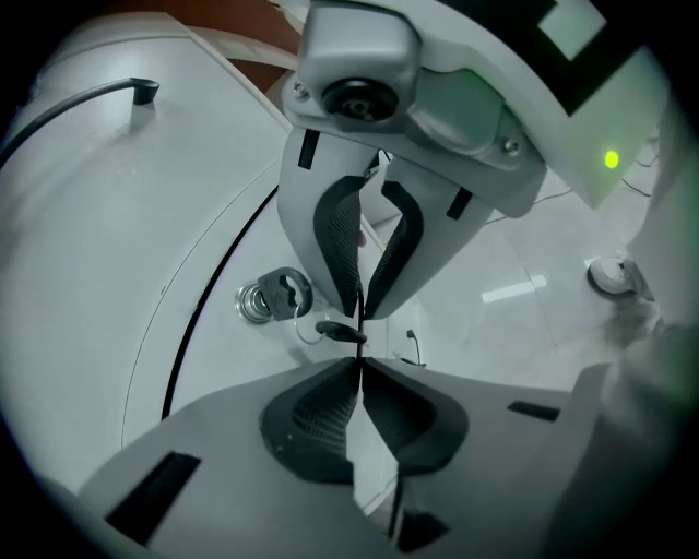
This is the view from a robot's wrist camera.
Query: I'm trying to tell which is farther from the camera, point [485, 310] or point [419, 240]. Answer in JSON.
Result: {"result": "point [485, 310]"}
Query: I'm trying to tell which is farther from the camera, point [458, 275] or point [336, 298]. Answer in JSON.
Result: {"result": "point [458, 275]"}
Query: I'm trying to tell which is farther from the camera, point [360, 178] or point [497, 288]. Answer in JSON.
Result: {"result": "point [497, 288]"}
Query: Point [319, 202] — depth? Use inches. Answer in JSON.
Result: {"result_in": 3.7}
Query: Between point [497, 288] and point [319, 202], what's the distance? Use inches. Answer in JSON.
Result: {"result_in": 18.5}
